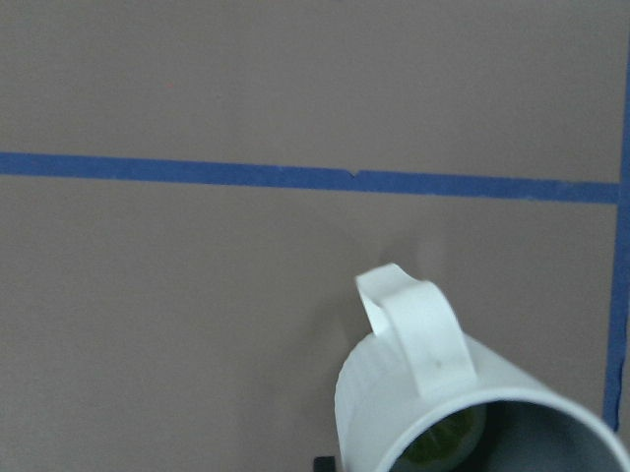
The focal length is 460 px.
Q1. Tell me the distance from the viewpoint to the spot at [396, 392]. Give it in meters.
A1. 0.163

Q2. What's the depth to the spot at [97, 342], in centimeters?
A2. 22.8

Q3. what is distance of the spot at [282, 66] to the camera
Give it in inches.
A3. 8.9

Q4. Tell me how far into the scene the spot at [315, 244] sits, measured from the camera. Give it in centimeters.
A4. 23.0

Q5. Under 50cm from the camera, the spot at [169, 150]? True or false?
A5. True

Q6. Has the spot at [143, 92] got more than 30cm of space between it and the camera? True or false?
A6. False

